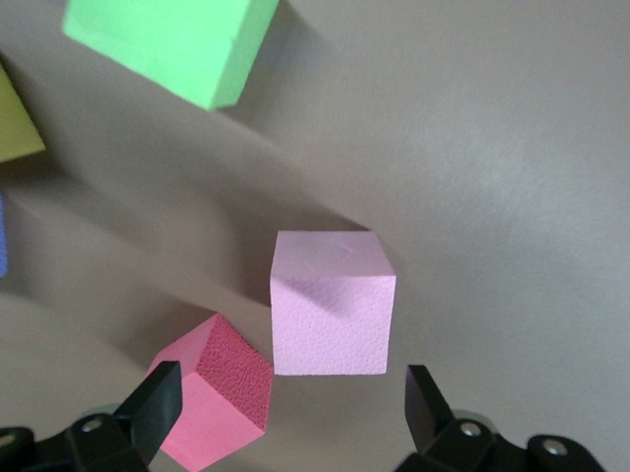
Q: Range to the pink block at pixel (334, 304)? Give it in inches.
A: Approximately 7.3 inches.
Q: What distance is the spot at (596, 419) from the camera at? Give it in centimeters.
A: Approximately 30.6 centimeters.
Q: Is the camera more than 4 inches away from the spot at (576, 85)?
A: Yep.
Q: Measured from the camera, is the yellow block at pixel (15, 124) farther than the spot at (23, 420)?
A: Nope.
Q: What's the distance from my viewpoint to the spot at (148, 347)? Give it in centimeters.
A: Approximately 27.2 centimeters.
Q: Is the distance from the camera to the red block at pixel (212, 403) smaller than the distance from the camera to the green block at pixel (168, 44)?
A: Nope.
